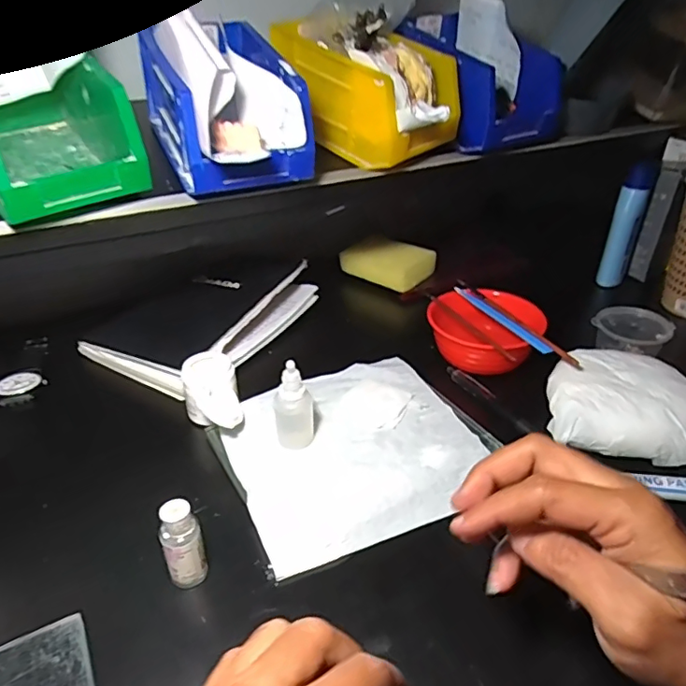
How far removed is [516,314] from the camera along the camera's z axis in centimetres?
52.3

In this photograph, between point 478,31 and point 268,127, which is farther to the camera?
point 478,31

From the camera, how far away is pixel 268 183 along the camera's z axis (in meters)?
0.435

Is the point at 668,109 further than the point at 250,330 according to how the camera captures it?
Yes

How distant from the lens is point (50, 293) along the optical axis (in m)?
0.603

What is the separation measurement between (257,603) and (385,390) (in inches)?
8.46

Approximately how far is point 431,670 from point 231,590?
0.131 meters

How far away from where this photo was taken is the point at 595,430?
1.395 ft

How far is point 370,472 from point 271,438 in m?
0.089

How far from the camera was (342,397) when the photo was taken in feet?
1.585

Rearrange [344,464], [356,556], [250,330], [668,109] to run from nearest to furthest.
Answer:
[356,556] → [344,464] → [250,330] → [668,109]

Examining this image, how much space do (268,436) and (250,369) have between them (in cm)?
11.7

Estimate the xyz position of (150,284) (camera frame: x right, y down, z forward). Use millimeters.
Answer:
(-223, -67, 629)

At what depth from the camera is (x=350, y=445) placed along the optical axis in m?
0.439

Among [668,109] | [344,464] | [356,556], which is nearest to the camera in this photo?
[356,556]

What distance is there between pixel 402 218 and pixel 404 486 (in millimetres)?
411

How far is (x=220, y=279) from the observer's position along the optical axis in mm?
611

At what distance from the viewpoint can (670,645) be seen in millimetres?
222

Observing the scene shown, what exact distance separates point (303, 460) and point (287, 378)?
6.8 cm

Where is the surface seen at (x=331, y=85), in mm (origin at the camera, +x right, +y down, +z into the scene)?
(-10, -230, 486)

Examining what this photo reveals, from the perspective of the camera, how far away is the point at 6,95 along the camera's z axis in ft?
1.370

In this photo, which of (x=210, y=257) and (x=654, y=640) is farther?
(x=210, y=257)

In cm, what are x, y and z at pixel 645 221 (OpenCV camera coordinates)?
(36.9, -14.9, 66.5)
